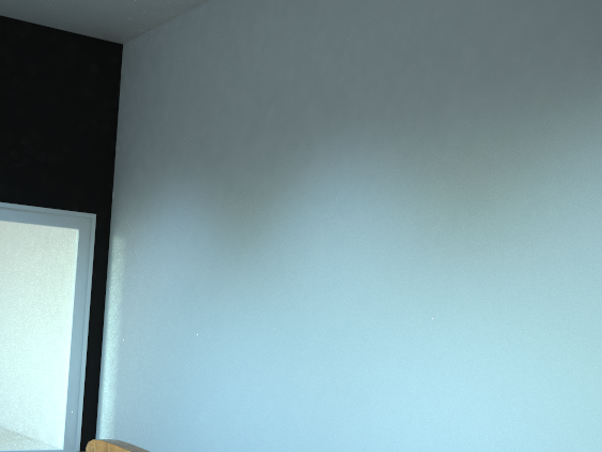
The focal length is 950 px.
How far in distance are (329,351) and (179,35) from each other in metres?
3.28

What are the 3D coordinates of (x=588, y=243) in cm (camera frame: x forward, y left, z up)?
(416, -125, -8)

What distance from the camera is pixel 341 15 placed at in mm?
5865

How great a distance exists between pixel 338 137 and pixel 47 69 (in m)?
3.47

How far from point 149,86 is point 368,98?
301cm

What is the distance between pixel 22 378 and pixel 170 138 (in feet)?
7.79

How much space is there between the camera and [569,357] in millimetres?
4173

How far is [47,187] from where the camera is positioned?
806cm

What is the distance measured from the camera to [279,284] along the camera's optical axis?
240 inches

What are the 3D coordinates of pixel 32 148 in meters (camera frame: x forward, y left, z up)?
(8.01, 2.27, 0.65)

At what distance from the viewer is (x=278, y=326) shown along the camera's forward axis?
6.05 metres

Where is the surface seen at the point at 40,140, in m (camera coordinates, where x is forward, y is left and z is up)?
(8.05, 2.22, 0.72)

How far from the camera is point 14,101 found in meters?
7.95

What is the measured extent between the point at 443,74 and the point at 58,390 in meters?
4.66

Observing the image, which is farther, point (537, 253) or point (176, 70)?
point (176, 70)

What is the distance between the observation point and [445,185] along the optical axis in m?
4.94

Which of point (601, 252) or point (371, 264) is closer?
point (601, 252)

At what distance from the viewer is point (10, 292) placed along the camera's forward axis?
785cm

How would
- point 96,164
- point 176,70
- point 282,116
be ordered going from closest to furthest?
point 282,116, point 176,70, point 96,164

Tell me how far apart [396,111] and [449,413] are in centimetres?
170

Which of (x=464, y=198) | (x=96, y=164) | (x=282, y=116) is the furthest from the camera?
(x=96, y=164)

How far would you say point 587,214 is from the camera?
4.19 meters

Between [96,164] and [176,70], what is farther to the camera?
[96,164]
